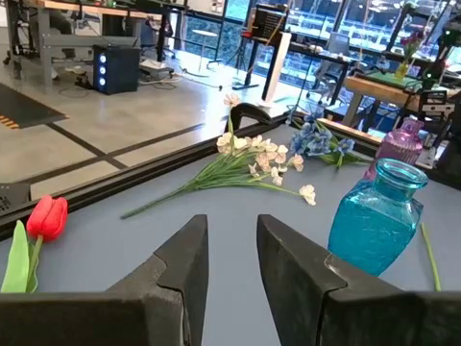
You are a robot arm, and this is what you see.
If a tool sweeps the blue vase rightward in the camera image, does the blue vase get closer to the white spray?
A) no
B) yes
A
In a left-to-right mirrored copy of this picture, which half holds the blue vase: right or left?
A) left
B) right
A
